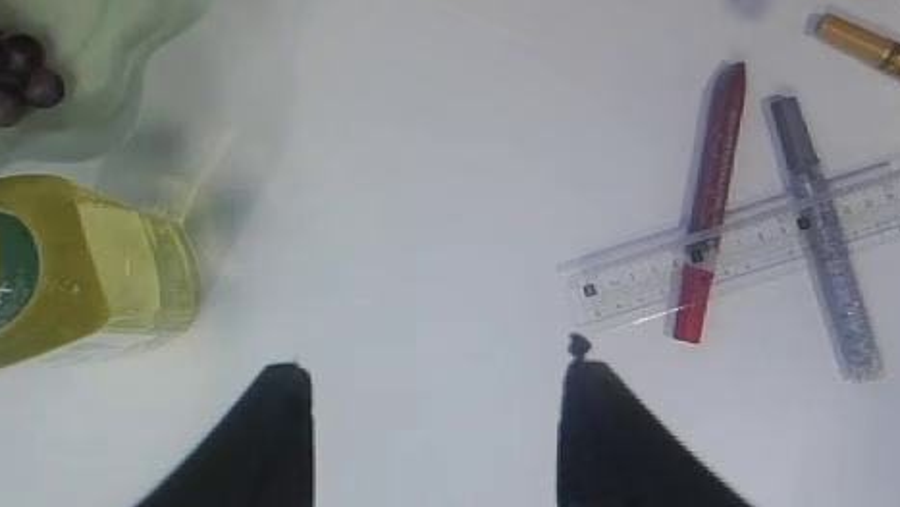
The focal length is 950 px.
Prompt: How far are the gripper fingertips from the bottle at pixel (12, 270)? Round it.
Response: Looks like 20 cm.

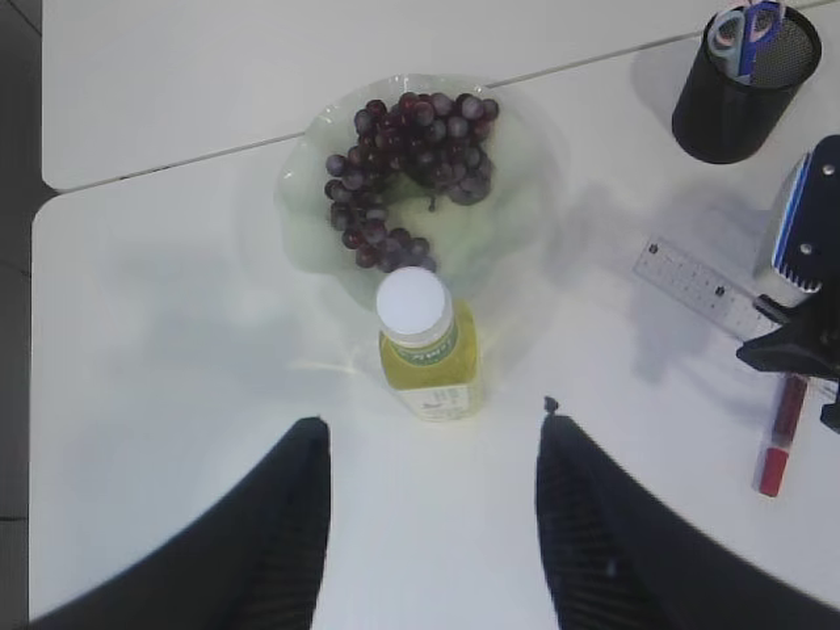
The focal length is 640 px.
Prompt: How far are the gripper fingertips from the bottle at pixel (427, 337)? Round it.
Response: Looks like 22 cm.

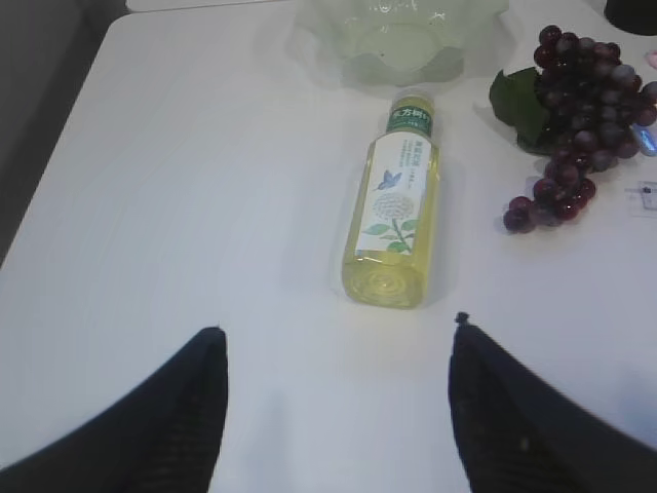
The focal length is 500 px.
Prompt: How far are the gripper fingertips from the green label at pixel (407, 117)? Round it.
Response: Looks like 35 cm.

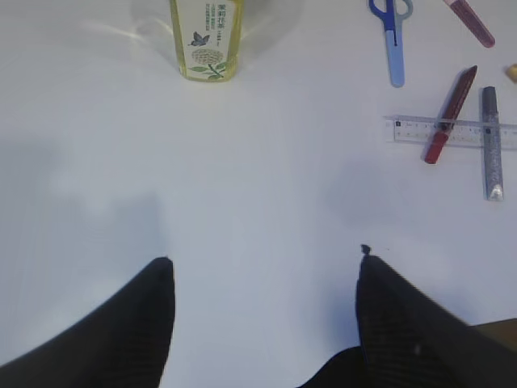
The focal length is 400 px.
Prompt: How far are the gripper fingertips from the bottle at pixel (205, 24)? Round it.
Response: Looks like 26 cm.

